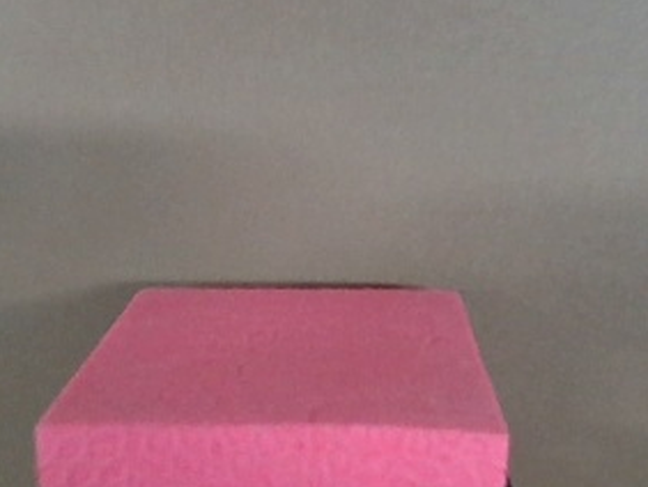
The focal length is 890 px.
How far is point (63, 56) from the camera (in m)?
0.18
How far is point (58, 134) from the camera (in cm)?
18.0
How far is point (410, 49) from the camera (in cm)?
17.7
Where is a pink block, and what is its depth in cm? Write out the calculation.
Pixel: (276, 462)
Edge pixels: (40, 484), (504, 484)
Apparent size = 504 - 40 = 464 px
Actual size ≈ 5.8 cm
Distance from the camera = focal length × actual size / apparent size = 890 × 5.8 / 464 = 11.1 cm
